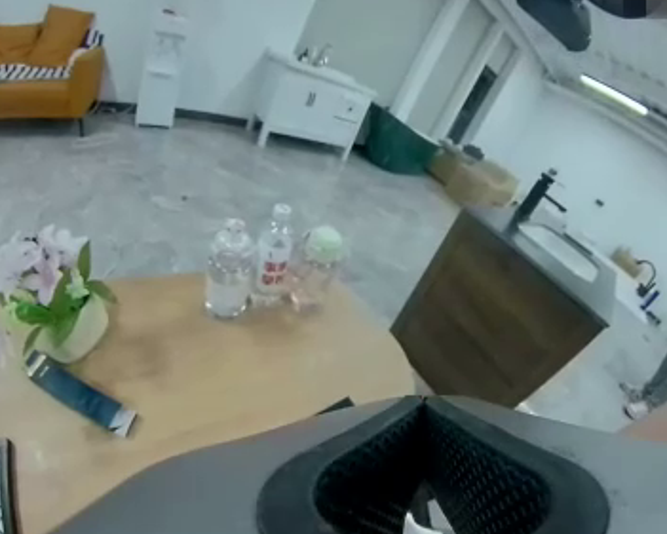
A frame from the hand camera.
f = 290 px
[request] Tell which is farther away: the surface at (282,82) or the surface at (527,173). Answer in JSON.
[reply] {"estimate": "surface at (527,173)"}
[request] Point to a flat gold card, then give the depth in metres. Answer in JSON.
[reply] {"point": null, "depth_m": null}
